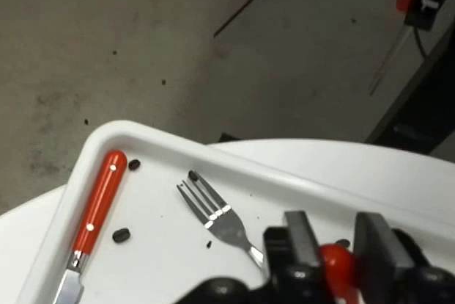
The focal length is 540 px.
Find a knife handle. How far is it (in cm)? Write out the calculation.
Position in the image: (116, 161)
Opposite edges: (80, 254), (119, 150)
Apparent span = √((119 - 80)² + (254 - 150)²) = 111 px
Real span ≈ 8.6 cm
Distance from the camera = focal length × real span / apparent span = 540 × 8.6 / 111 = 41.8 cm
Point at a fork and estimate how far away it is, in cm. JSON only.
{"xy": [214, 213], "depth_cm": 43.0}
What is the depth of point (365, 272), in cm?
15.8
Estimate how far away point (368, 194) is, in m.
0.450
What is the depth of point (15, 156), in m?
1.223
